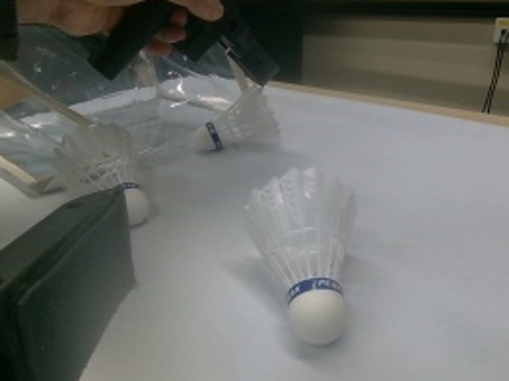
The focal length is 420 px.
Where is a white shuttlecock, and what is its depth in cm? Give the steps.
Position in the image: (300, 210)
Edges: (291, 325), (303, 172)
Size in pixels = √((303 − 291)² + (325 − 172)²) = 153 px
Physical size ≈ 7.5 cm
Distance = focal length × physical size / size in pixels = 420 × 7.5 / 153 = 20.6 cm
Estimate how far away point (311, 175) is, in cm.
21.7
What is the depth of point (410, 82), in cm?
168.2
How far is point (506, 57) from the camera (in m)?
1.436
